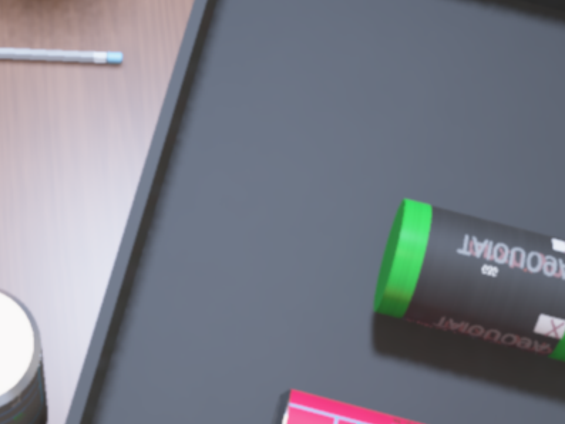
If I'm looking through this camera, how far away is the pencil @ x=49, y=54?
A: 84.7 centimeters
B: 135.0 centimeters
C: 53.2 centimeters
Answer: A
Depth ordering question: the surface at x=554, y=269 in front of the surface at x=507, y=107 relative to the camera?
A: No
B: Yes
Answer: B
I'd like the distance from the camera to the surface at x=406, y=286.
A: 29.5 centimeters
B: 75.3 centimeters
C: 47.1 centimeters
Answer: B
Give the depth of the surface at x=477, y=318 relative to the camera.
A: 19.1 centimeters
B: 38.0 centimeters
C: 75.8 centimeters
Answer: C
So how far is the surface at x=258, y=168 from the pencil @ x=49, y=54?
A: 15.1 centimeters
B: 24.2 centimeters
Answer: A
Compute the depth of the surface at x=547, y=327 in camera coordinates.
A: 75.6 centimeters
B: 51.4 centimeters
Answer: A
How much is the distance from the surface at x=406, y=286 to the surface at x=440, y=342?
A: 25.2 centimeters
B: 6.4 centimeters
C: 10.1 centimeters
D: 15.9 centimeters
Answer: B
